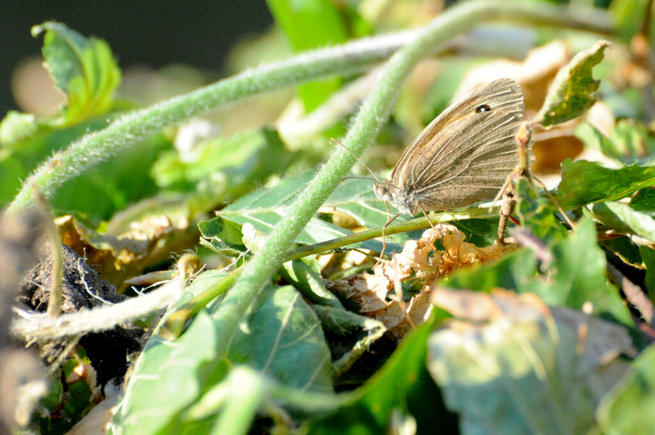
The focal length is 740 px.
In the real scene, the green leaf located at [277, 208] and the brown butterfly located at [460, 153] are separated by 3.2 cm, point to point.
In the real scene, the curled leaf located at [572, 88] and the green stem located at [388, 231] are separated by 3.5 cm, point to point.
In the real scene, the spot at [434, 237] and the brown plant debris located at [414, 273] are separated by 0.6 cm, point to point.
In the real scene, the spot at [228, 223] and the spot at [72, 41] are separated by 5.2 cm, point to point.
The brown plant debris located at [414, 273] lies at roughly 10.6 cm from the camera.
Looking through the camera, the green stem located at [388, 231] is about 10.8 cm away.
